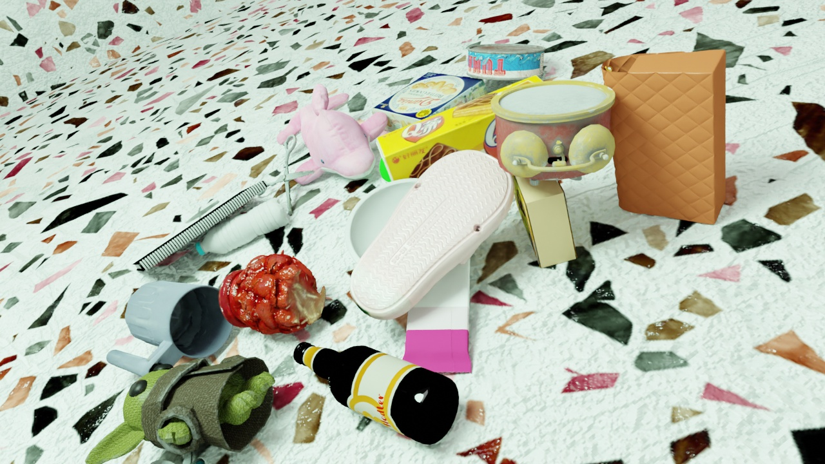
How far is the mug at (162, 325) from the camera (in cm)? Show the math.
Opposite edges: (107, 361), (218, 290)
Physical span ≈ 15.4 cm
Span in pixels = sqrt((218 - 107)^2 + (361 - 290)^2) = 132 px
Focal length ≈ 590 px
Distance from the camera = focal length * physical span / span in pixels = 590 * 15.4 / 132 = 68.8 cm
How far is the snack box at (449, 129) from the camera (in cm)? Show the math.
Opposite edges: (376, 146), (541, 80)
Physical span ≈ 23.3 cm
Span in pixels = sqrt((541 - 376)^2 + (146 - 80)^2) = 178 px
Distance from the camera = focal length * physical span / span in pixels = 590 * 23.3 / 178 = 77.2 cm
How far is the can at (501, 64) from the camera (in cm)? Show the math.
Opposite edges: (467, 60), (543, 62)
Physical span ≈ 12.9 cm
Span in pixels = sqrt((543 - 467)^2 + (62 - 60)^2) = 76 px
Distance from the camera = focal length * physical span / span in pixels = 590 * 12.9 / 76 = 100.1 cm
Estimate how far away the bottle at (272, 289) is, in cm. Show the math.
Opposite edges: (218, 294), (325, 293)
Physical span ≈ 12.4 cm
Span in pixels = sqrt((325 - 218)^2 + (294 - 293)^2) = 107 px
Distance from the camera = focal length * physical span / span in pixels = 590 * 12.4 / 107 = 68.4 cm
